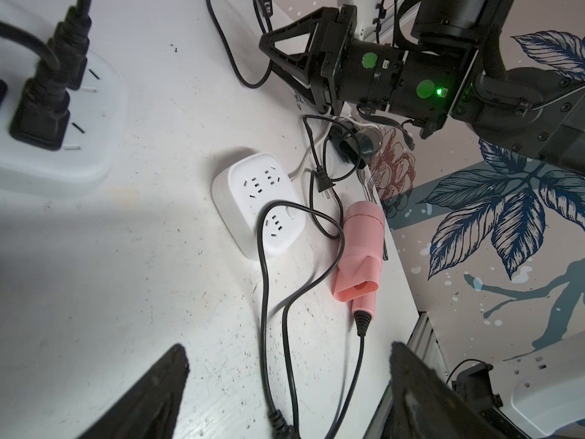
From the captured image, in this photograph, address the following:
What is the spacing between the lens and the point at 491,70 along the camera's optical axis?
8.08 inches

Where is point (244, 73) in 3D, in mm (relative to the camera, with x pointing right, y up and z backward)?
(-68, 195, -345)

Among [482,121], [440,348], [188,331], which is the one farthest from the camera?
[440,348]

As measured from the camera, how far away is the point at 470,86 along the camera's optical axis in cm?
21.4

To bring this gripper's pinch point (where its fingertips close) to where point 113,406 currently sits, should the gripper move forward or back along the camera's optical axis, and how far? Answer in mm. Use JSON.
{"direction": "back", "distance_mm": 31}

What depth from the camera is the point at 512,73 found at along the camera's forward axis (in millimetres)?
201

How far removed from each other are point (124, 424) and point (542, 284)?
735 mm

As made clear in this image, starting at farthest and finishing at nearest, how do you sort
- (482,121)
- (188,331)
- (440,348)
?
(440,348)
(482,121)
(188,331)

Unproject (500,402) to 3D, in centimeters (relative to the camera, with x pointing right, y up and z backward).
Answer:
(25.6, -21.0, -31.3)

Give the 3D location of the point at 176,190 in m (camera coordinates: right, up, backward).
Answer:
(-0.101, 0.024, -0.211)

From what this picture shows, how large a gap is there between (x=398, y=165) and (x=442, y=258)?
0.827ft

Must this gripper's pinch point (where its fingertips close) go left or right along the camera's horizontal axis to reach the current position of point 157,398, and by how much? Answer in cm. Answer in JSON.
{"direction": "left", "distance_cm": 3.9}

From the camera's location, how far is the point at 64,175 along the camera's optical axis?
129mm

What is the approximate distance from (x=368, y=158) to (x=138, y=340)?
0.476m

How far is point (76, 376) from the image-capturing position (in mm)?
134

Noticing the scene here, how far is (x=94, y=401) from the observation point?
0.136m

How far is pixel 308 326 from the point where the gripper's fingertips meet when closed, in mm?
211

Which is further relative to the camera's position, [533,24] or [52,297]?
[533,24]

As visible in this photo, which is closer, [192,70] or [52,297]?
[52,297]

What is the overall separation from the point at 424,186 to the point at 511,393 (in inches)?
17.54

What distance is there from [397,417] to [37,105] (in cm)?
19.5

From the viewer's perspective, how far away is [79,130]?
142mm

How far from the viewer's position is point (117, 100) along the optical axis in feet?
0.535

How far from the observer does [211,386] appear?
0.188 m

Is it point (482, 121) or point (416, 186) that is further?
point (416, 186)

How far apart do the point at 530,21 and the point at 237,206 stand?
2.314ft

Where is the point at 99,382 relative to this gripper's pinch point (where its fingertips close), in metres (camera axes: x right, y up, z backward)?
(-0.108, -0.039, -0.044)
